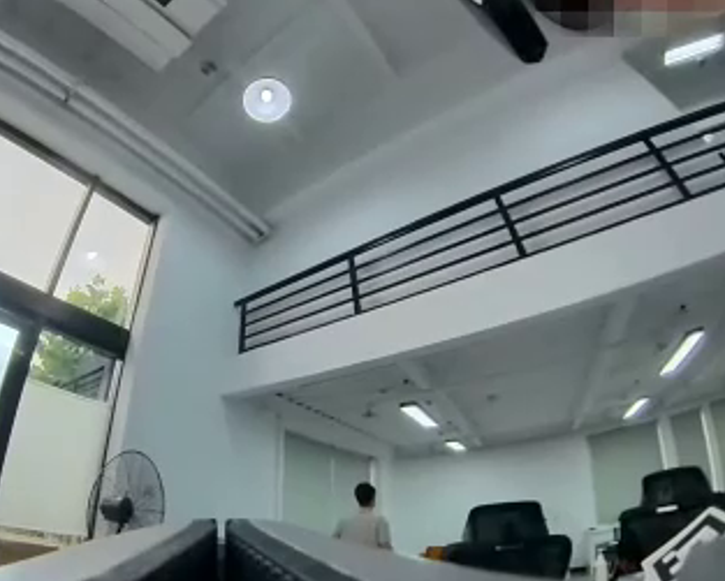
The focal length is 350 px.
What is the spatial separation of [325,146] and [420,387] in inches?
136.65

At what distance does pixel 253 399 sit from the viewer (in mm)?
4146

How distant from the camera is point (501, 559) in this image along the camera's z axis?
47.49 inches

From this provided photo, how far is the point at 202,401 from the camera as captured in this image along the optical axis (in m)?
3.370

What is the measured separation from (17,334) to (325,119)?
482.4 centimetres

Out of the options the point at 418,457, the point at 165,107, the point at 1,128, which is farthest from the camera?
the point at 418,457

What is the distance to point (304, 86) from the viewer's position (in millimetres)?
4602

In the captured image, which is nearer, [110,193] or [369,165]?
[110,193]

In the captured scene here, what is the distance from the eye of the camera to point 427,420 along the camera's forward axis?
472.4 centimetres

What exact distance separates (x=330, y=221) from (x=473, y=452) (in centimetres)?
554.7

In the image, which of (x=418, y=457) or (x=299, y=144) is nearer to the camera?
(x=299, y=144)

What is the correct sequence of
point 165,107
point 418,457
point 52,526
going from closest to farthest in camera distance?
point 52,526 < point 165,107 < point 418,457

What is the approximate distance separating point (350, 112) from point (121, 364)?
15.072 feet

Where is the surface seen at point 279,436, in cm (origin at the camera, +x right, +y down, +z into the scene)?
(-102.2, 196.6, 437.4)

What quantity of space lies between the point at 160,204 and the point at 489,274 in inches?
147.26

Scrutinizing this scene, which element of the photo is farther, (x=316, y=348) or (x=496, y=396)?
(x=496, y=396)

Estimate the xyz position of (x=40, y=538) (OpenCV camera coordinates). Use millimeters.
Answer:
(-2356, 1994, 1494)

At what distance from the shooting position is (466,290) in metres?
3.224

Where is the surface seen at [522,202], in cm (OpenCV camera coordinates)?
(158.4, -85.7, 361.1)

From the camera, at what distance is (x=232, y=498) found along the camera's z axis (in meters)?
3.275

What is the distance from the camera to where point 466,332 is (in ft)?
9.952

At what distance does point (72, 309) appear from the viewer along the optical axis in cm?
249.7

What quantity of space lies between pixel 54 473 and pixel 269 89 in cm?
452.7
